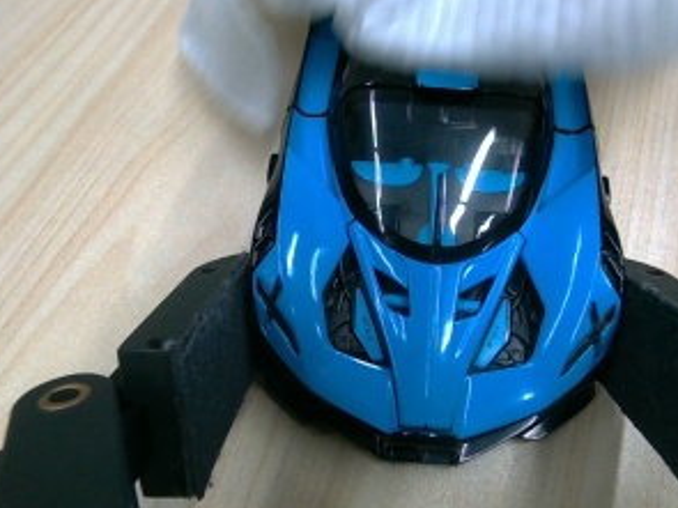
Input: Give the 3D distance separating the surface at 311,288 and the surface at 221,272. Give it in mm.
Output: about 17 millimeters
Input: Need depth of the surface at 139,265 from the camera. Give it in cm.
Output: about 12.0 centimeters
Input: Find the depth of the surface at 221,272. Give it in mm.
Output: about 85 millimeters
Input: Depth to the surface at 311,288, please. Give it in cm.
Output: about 7.9 centimeters
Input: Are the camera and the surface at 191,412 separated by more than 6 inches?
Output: no
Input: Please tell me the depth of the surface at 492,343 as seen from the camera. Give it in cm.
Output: about 7.5 centimeters
